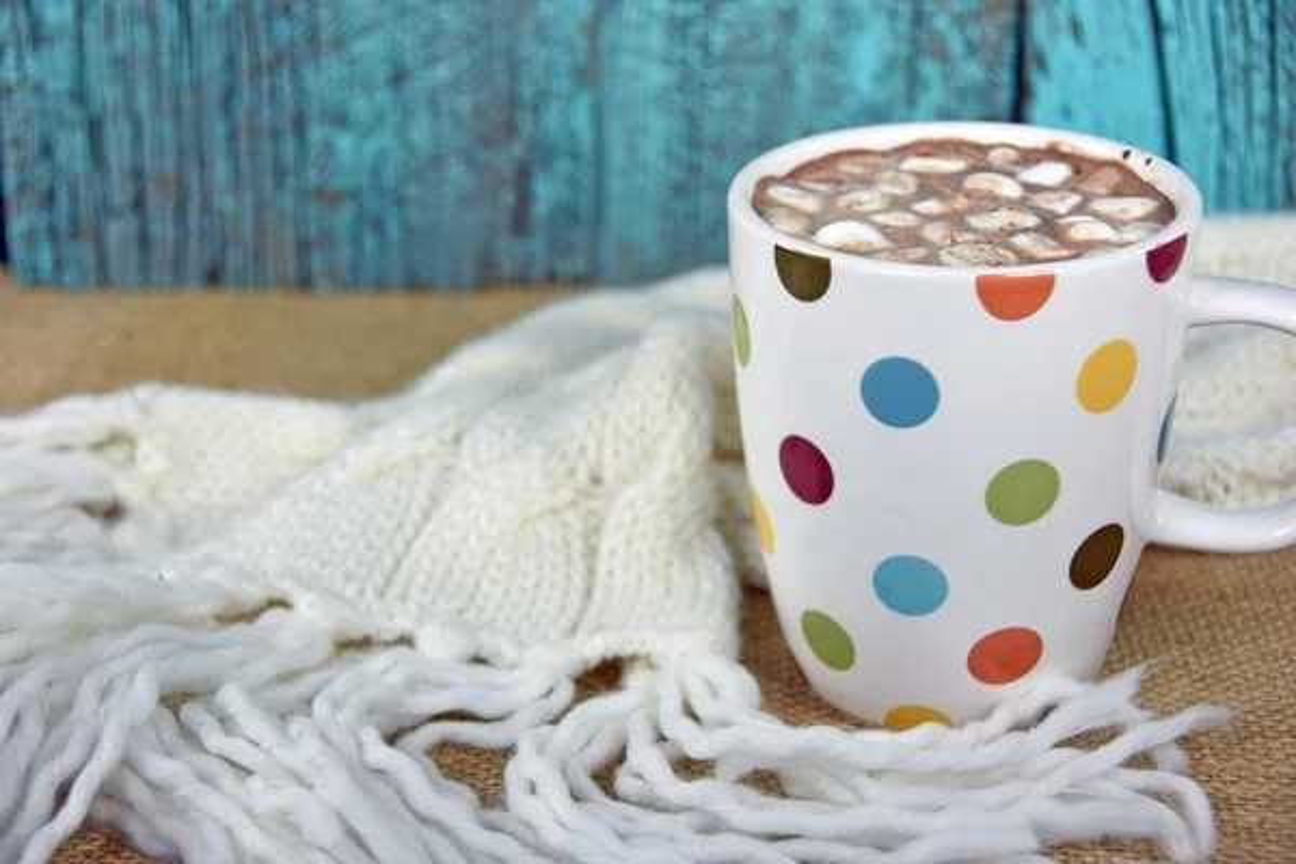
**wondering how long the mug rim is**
4 inches.

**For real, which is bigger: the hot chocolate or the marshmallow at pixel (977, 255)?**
The hot chocolate.

